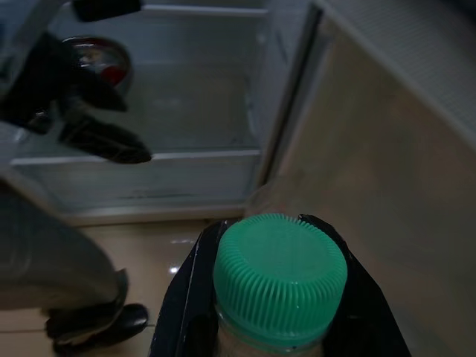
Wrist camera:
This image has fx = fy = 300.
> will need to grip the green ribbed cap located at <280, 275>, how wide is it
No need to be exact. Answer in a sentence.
The real-world width of the green ribbed cap located at <280, 275> is close to 28 millimeters.
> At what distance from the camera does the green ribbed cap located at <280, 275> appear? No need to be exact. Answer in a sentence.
The green ribbed cap located at <280, 275> is at a depth of 62 millimeters.
